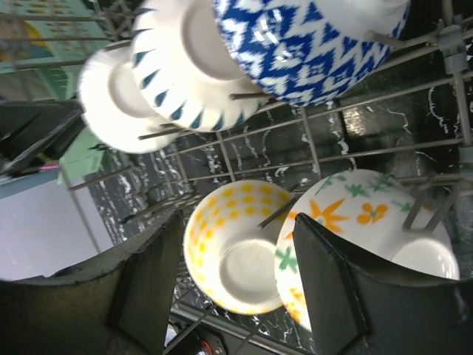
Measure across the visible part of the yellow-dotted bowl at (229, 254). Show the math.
Real size ≈ 10.3 cm
Opposite edges: (229, 310), (240, 181)
Apparent size = sqrt((240 - 229)^2 + (310 - 181)^2) = 129 px
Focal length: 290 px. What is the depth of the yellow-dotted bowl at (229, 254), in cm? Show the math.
Distance from the camera = focal length * real size / apparent size = 290 * 10.3 / 129 = 23.2 cm
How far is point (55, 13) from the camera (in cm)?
42.7
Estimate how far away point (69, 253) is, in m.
0.757
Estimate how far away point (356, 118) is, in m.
0.257
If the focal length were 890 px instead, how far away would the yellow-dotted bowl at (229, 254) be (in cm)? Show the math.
Distance from the camera = focal length * real size / apparent size = 890 * 10.3 / 129 = 71.1 cm
